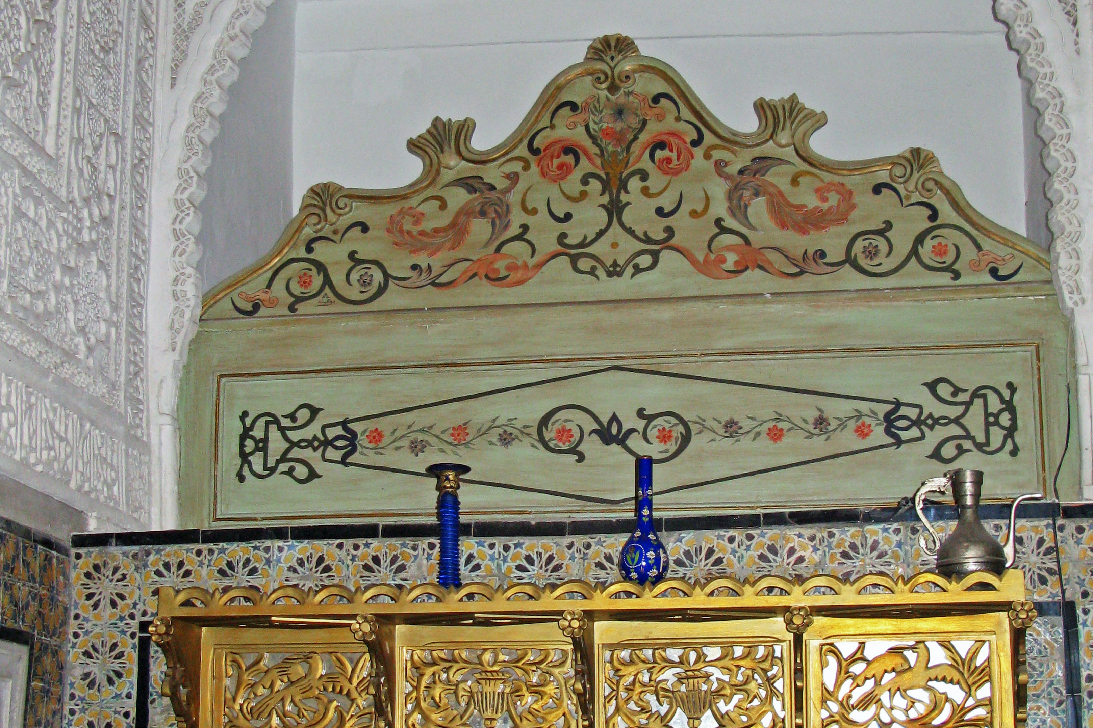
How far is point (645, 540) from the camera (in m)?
2.973
